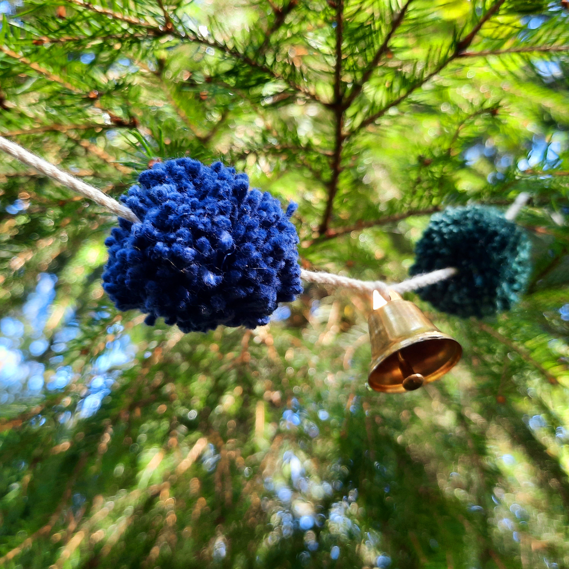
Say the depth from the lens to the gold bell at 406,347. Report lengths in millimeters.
165 mm.

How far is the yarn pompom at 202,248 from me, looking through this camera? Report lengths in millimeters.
121 mm.

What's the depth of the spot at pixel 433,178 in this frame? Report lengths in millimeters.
193 mm.

